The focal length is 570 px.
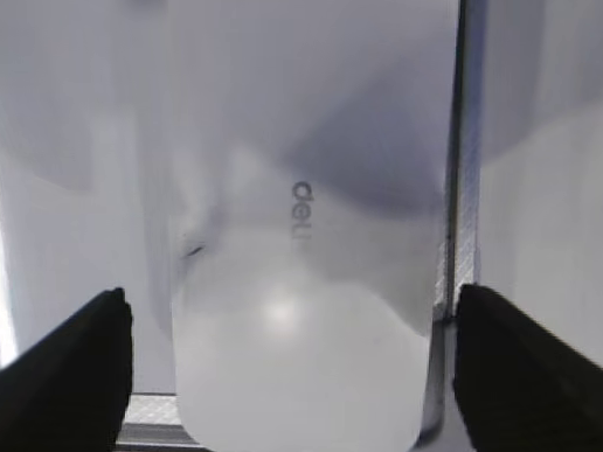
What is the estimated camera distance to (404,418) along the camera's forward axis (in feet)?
0.496

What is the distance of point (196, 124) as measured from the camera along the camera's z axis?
0.131m

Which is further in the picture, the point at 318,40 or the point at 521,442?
the point at 318,40

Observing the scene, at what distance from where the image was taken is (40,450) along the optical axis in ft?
0.262

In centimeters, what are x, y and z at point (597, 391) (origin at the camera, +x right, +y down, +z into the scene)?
(4.1, 2.3, 8.1)

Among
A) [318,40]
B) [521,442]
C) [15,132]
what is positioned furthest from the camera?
[15,132]

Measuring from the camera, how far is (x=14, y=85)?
0.544ft

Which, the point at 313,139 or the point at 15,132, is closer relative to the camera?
the point at 313,139

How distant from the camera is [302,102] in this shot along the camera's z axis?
0.128 m

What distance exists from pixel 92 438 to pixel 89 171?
0.307ft

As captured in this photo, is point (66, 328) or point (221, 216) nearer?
point (66, 328)

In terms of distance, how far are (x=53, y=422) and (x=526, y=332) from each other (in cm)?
7.5

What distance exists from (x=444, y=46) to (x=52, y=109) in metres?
0.113

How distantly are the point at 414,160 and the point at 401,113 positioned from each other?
1.1 centimetres

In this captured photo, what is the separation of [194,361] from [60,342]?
0.057 meters

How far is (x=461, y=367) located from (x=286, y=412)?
0.054 meters

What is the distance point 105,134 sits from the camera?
0.551ft

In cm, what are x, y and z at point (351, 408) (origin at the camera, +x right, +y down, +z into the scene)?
(1.3, 4.7, 15.0)

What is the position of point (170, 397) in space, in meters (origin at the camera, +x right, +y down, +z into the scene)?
(-0.043, 0.056, 0.190)

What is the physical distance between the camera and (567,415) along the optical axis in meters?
0.077

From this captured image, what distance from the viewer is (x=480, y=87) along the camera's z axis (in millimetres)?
158

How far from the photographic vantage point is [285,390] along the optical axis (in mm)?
149

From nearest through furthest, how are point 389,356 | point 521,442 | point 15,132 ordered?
point 521,442
point 389,356
point 15,132
